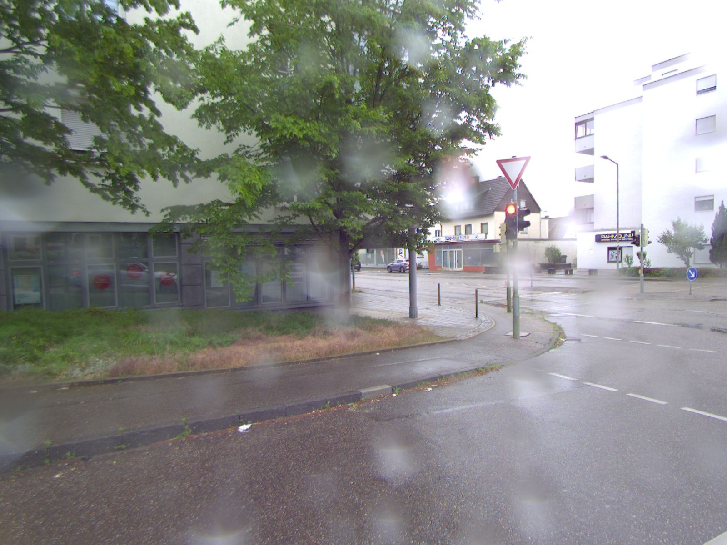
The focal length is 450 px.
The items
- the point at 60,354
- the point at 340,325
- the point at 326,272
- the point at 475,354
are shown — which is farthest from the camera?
the point at 326,272

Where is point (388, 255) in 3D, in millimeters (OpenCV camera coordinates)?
(3762, -2326, 65206)

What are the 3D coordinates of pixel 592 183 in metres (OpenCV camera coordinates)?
(21.97, -8.21, 41.66)

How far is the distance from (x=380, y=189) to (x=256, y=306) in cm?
452

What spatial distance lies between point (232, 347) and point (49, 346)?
8.04ft

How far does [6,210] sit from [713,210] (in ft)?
119

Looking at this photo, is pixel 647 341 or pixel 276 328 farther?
pixel 647 341

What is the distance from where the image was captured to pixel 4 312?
350 inches

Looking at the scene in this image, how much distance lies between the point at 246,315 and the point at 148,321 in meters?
2.09

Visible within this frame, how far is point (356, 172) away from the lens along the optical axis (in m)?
8.24

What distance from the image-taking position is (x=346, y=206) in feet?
27.9

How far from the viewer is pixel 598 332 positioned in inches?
450

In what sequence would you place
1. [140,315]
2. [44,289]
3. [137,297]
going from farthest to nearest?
[137,297] → [44,289] → [140,315]

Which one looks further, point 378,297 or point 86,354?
point 378,297

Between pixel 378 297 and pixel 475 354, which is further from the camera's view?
pixel 378 297

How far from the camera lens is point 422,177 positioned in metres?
10.8

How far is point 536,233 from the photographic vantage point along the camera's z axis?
53.4 meters

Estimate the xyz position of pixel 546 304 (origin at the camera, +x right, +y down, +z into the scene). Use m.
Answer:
(7.76, 1.27, 18.44)

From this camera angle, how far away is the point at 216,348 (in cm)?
671

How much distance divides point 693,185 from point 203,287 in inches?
1398

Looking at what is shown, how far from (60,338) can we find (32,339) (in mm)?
818

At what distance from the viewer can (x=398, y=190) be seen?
9129 millimetres

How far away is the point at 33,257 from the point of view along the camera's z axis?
1012 cm
